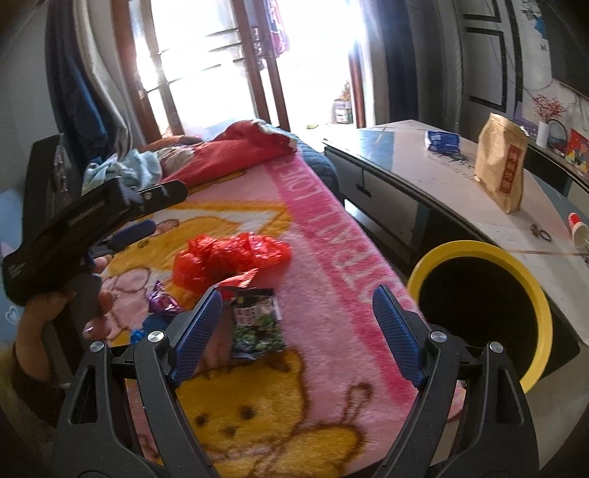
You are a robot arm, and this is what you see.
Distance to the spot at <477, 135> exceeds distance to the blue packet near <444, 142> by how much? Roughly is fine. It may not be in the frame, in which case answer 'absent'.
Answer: Depth difference is 75 cm.
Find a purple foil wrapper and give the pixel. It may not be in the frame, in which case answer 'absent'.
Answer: <162, 300>
